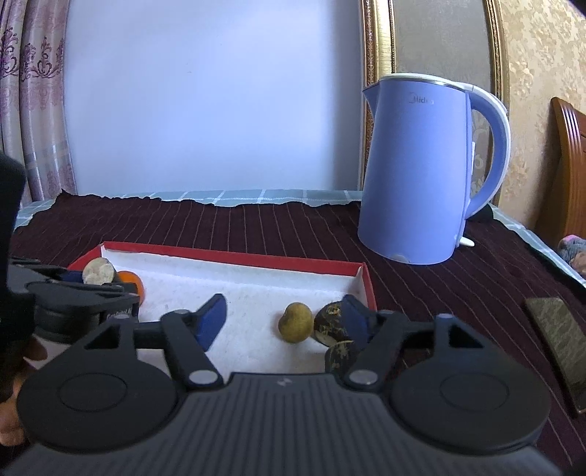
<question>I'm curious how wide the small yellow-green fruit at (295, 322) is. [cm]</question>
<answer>2.8 centimetres</answer>
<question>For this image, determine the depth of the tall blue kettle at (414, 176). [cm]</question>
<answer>29.2 centimetres</answer>
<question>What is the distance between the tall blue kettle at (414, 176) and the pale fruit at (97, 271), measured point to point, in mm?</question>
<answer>344 millimetres</answer>
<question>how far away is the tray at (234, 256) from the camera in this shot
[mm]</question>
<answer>276 millimetres</answer>
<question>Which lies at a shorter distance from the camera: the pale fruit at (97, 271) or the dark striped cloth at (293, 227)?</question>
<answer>The pale fruit</answer>
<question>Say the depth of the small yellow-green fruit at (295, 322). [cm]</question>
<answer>20.2 centimetres</answer>
